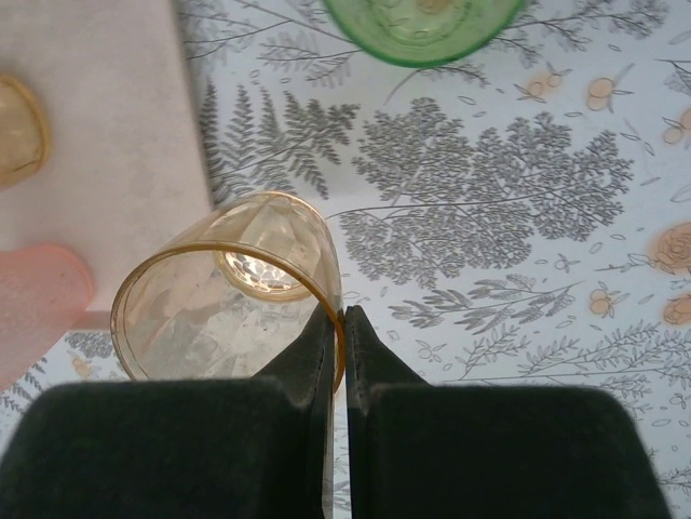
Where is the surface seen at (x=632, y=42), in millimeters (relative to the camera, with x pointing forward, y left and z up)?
(196, -133, 100)

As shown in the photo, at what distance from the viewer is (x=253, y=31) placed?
0.216 meters

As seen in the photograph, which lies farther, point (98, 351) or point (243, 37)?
point (98, 351)

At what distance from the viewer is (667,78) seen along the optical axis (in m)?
0.200

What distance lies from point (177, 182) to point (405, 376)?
0.689 feet

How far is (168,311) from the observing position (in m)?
0.148

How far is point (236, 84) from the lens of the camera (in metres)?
0.227

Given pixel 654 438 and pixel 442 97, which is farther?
pixel 654 438

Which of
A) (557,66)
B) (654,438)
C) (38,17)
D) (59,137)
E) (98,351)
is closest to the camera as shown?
(557,66)

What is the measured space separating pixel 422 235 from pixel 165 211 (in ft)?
0.508

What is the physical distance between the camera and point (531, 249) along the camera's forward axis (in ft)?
0.788

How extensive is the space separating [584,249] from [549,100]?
0.278 feet

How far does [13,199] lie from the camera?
26.9cm

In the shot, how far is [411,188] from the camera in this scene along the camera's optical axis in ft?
0.773

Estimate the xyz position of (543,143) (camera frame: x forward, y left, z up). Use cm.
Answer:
(21.8, -10.1, 5.9)

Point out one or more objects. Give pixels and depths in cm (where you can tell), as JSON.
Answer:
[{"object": "tray", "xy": [108, 130], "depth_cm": 24.3}, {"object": "amber glass", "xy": [232, 287]}, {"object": "green glass", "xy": [421, 16]}, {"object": "floral table", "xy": [507, 195], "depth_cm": 23.0}]

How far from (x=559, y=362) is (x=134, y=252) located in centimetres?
27.9

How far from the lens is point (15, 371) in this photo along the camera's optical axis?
0.223m
